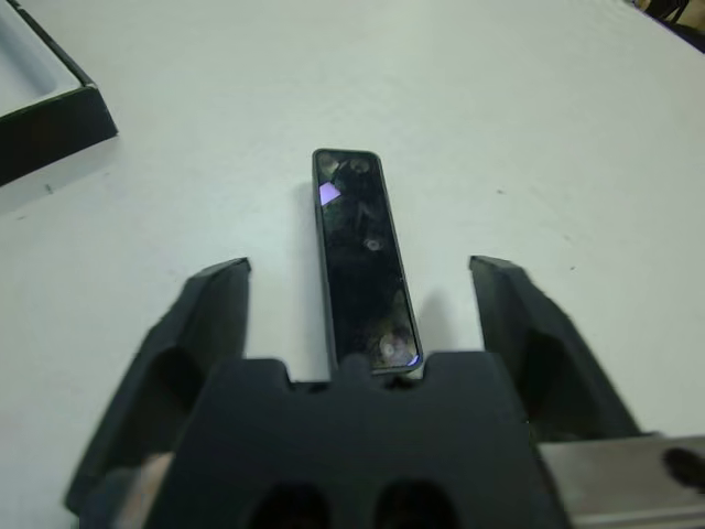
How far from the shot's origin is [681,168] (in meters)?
0.212

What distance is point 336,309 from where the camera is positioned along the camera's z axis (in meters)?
0.103

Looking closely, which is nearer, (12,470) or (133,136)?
(12,470)

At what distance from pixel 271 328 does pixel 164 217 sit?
5.9 centimetres

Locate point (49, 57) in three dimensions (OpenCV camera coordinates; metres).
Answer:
(-0.121, -0.087, 0.119)

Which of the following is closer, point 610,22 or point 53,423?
point 53,423

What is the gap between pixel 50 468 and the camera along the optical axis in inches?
3.15

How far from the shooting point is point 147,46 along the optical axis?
0.163 metres

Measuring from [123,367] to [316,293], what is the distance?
0.061m

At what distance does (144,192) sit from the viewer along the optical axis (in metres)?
0.124

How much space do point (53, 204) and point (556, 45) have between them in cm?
35.0

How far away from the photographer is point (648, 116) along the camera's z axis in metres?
0.238

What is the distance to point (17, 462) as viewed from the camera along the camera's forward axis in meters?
0.079

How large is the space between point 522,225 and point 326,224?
9.6 cm

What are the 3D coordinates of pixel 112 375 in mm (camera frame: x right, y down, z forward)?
(-72, 26, 93)

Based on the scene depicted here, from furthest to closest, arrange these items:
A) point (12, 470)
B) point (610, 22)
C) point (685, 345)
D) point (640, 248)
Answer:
point (610, 22) → point (640, 248) → point (685, 345) → point (12, 470)

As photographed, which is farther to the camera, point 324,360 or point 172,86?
point 172,86

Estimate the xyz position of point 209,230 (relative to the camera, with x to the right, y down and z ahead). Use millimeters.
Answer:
(-57, -19, 121)

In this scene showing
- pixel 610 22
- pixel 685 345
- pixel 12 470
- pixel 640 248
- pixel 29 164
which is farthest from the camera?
pixel 610 22

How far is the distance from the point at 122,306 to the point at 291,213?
0.216ft

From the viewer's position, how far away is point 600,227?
6.52 inches

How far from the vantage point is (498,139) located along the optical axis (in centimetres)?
18.4

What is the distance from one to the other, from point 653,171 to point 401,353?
21.9 centimetres
